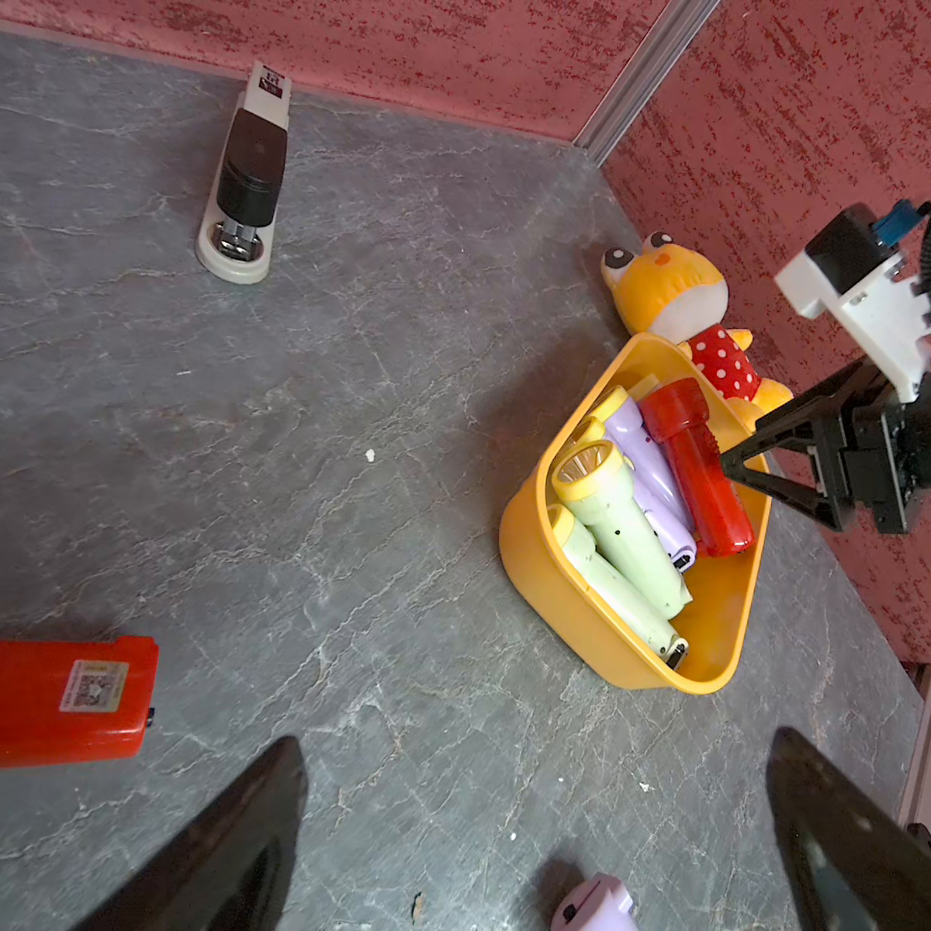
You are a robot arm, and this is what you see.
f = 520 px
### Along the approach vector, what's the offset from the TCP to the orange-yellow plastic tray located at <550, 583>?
163 millimetres

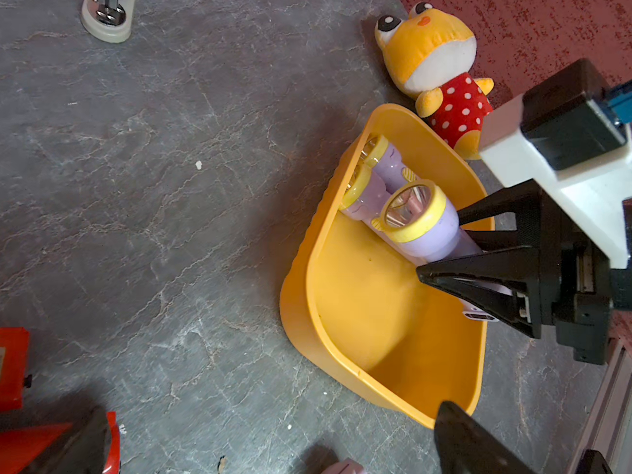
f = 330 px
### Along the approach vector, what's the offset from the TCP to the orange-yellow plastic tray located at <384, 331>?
170 millimetres

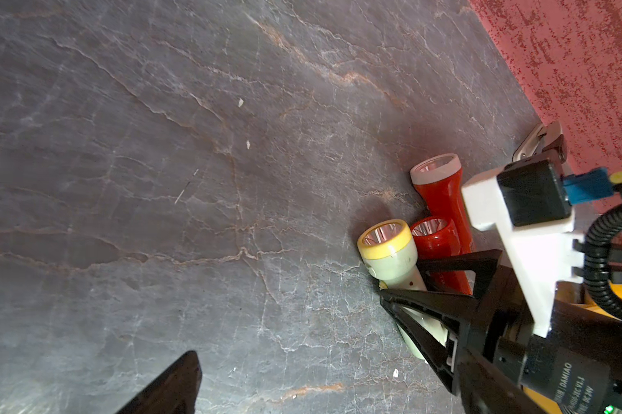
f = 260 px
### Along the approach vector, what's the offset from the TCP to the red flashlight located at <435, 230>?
154 millimetres

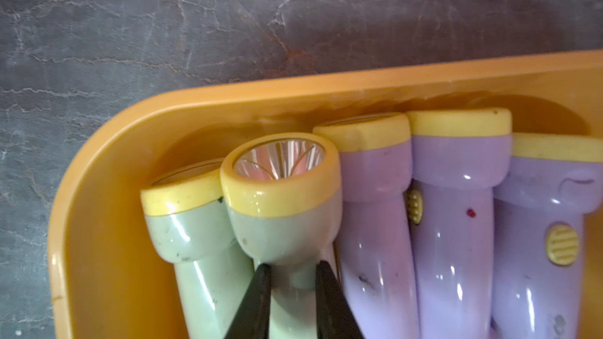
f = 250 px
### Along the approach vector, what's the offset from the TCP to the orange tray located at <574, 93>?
47 millimetres

